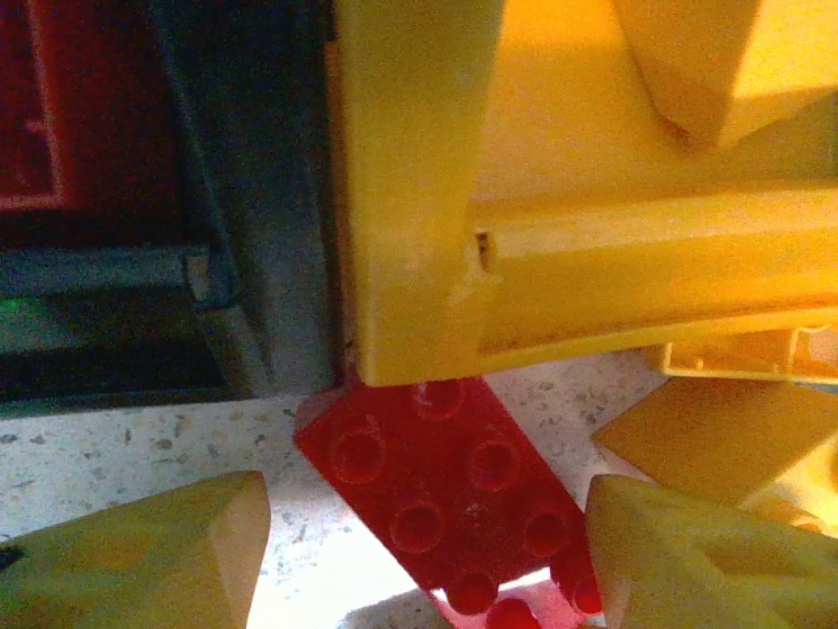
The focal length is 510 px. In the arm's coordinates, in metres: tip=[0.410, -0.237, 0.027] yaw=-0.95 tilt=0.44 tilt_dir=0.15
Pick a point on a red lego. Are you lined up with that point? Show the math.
Red lego: pixel (445, 485)
Going straight down, the gripper lands at: (425, 501)
Gap right in the picture ≈ 0.003 m
Gap up in the picture ≈ 0.005 m
Picture right, in the arm's axes = (cos(yaw), sin(yaw)) = (cos(-0.95), sin(-0.95)) = (0.582, -0.813)
Picture up, in the arm's axes = (-sin(yaw), cos(yaw)) = (0.813, 0.582)
Move = gap right × picture right + gap up × picture up = 0.003 × (0.582, -0.813) + 0.005 × (0.813, 0.582) = (0.006, 0.000) m
New position = tip + move = (0.410, -0.237) + (0.006, 0.000) = (0.416, -0.237) m
Distance to move = √(0.006² + 0.000²) = 0.006 m
Lined up (within 0.02 m)? 0.006 < 0.02, so yes
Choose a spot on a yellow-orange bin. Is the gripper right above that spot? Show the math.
Yellow-orange bin: pixel (406, 197)
Going straight down, the gripper lands at: (425, 501)
Gap right in the picture ≈ -0.011 m
Gap up in the picture ≈ 0.048 m
Picture right, in the arm's axes = (cos(yaw), sin(yaw)) = (cos(-0.95), sin(-0.95)) = (0.582, -0.813)
Picture up, in the arm's axes = (-sin(yaw), cos(yaw)) = (0.813, 0.582)
Move = gap right × picture right + gap up × picture up = -0.011 × (0.582, -0.813) + 0.048 × (0.813, 0.582) = (0.033, 0.037) m
New position = tip + move = (0.410, -0.237) + (0.033, 0.037) = (0.443, -0.200) m
Distance to move = √(0.033² + 0.037²) = 0.050 m
Lined up (within 0.02 m)? 0.050 ≥ 0.02, so no
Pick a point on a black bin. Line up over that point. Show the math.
Black bin: pixel (105, 197)
Going straight down, the gripper lands at: (425, 501)
Gap right in the picture ≈ -0.042 m
Gap up in the picture ≈ 0.050 m
Picture right, in the arm's axes = (cos(yaw), sin(yaw)) = (cos(-0.95), sin(-0.95)) = (0.582, -0.813)
Picture up, in the arm's axes = (-sin(yaw), cos(yaw)) = (0.813, 0.582)
Move = gap right × picture right + gap up × picture up = -0.042 × (0.582, -0.813) + 0.050 × (0.813, 0.582) = (0.016, 0.063) m
New position = tip + move = (0.410, -0.237) + (0.016, 0.063) = (0.426, -0.174) m
Distance to move = √(0.016² + 0.063²) = 0.065 m
Lined up to begin with (within 0.02 m)? 0.065 ≥ 0.02, so no
